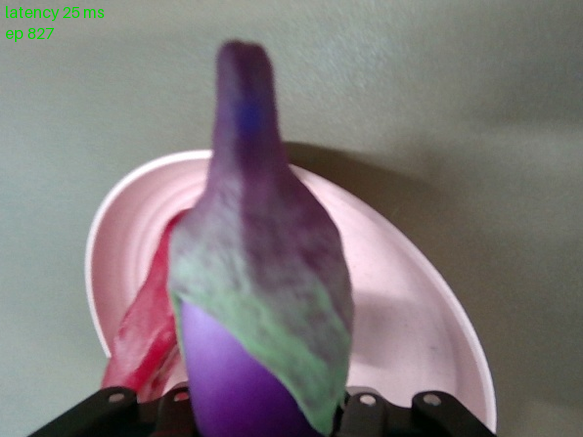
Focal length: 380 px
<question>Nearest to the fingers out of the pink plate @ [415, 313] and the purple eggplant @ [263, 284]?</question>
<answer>the pink plate</answer>
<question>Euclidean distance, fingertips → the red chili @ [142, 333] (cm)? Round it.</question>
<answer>~6 centimetres</answer>
